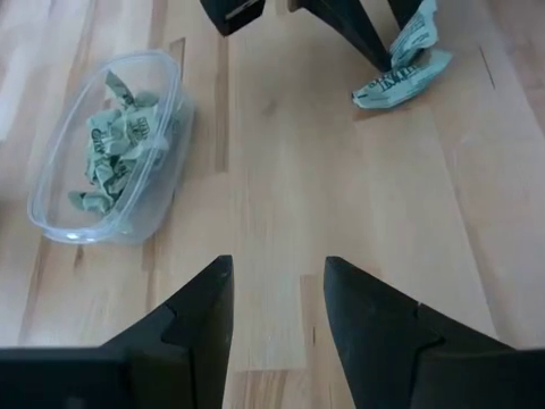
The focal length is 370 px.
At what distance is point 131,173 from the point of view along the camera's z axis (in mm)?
239

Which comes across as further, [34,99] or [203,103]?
[34,99]

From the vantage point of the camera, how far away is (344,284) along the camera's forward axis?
3.48 inches

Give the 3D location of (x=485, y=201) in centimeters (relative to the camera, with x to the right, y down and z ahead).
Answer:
(10.7, -0.1, 19.3)

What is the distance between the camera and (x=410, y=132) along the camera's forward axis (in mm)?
221

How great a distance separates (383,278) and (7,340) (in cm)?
27.7

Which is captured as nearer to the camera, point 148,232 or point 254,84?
point 148,232

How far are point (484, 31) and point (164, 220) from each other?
23.7 centimetres

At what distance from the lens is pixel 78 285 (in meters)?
0.26

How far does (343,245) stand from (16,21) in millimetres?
556

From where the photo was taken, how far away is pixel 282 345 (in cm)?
19.7

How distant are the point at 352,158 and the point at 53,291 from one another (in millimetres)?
238

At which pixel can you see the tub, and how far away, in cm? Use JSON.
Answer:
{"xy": [109, 149], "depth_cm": 23.8}

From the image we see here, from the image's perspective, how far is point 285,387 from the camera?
7.43 inches

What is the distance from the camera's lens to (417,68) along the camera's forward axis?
0.738 ft

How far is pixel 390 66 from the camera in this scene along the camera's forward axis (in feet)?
0.76

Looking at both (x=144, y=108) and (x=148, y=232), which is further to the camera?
(x=144, y=108)

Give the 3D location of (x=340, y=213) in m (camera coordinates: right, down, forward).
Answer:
(0.039, 0.005, 0.216)
